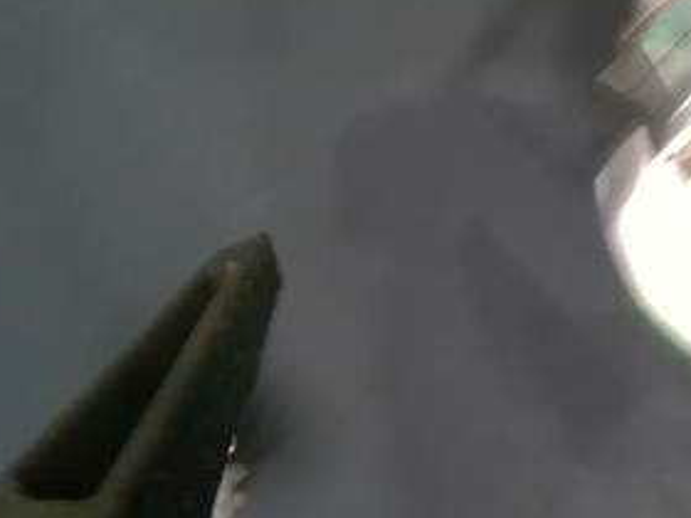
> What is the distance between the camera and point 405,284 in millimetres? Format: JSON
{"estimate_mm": 207}
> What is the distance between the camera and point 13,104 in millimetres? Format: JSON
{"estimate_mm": 204}
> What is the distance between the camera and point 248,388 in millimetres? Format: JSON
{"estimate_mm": 118}
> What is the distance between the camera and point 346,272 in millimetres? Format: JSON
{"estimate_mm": 208}
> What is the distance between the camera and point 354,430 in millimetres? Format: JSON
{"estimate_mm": 234}
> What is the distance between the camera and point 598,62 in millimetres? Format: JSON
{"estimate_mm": 168}
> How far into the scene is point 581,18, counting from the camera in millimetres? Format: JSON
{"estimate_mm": 165}
